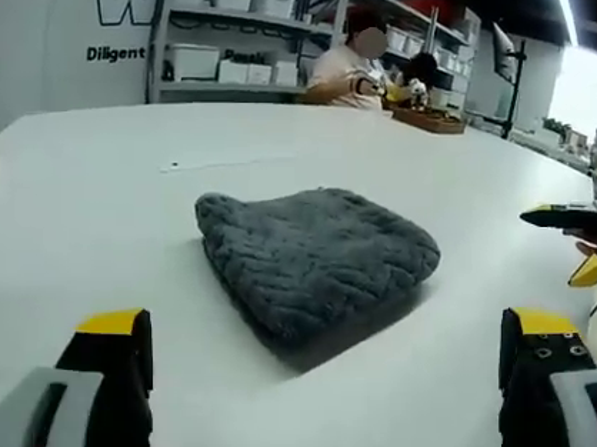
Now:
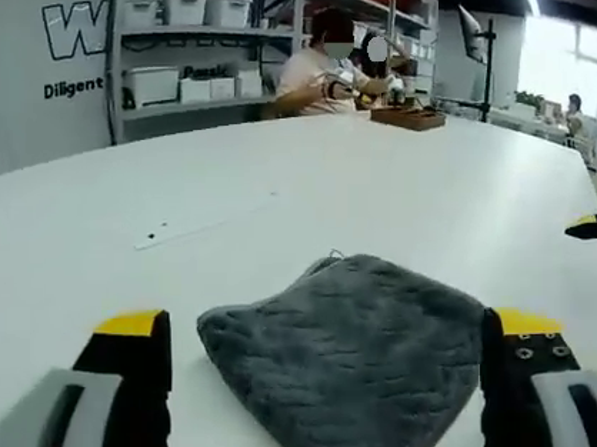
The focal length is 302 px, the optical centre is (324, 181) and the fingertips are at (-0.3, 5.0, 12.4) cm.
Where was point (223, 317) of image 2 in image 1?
[216, 198]
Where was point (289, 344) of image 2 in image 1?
[260, 225]
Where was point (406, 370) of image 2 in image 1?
[347, 256]
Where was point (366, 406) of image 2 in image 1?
[305, 269]
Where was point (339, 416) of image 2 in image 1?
[280, 270]
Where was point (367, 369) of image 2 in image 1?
[316, 249]
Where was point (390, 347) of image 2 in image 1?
[341, 241]
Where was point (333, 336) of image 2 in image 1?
[297, 226]
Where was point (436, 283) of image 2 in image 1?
[393, 213]
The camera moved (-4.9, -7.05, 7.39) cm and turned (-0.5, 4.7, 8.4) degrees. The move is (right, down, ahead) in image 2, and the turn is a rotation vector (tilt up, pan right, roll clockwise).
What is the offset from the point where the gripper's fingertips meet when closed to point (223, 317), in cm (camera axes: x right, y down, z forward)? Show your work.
In image 1: (216, 198)
Lens distortion: too large to triangulate
Depth ≈ 19.7 cm
Right of the camera ≈ -7.5 cm
Down from the camera ≈ 10.0 cm
Offset = (right, down, depth) - fingertips = (-7.5, 10.0, 19.7) - (-0.3, 5.0, 12.4) = (-7.2, 5.0, 7.3) cm
Would closing now pinch that exact spot? no
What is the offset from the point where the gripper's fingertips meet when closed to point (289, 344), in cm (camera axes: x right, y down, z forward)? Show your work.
In image 1: (260, 225)
Lens distortion: too large to triangulate
Depth ≈ 19.4 cm
Right of the camera ≈ -2.6 cm
Down from the camera ≈ 11.8 cm
Offset = (right, down, depth) - fingertips = (-2.6, 11.8, 19.4) - (-0.3, 5.0, 12.4) = (-2.3, 6.8, 7.0) cm
Would closing now pinch that exact spot? no
